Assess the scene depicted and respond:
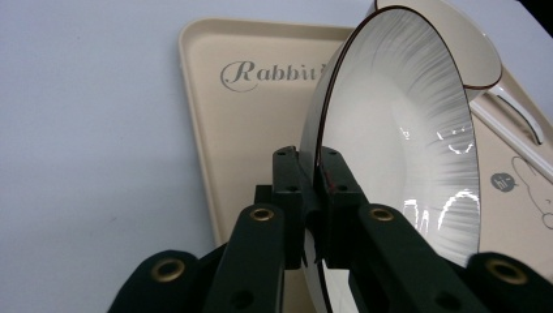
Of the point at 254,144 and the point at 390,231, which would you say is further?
the point at 254,144

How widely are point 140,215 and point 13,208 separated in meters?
0.058

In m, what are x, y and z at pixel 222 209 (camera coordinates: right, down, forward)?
(-0.033, 0.032, 0.171)

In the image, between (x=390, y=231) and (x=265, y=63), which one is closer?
(x=390, y=231)

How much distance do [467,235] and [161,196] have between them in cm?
19.7

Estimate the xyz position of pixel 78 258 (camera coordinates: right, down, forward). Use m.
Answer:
(-0.098, 0.050, 0.138)

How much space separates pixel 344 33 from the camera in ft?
0.940

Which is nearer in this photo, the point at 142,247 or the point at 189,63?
the point at 142,247

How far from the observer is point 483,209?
0.775 ft

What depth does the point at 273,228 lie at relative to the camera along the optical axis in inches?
2.67

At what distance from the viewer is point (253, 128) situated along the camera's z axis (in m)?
0.206

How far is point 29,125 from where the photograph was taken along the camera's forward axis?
0.161m

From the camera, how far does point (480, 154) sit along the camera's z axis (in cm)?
27.0

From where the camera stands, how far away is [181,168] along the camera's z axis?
177mm

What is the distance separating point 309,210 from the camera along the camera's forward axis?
0.277 ft

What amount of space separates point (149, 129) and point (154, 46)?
7.6 centimetres

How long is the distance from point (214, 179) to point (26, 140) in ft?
0.346

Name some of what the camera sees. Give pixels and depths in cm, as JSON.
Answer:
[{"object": "plate", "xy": [397, 142], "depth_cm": 18.8}, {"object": "tray", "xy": [254, 123], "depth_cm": 20.8}]
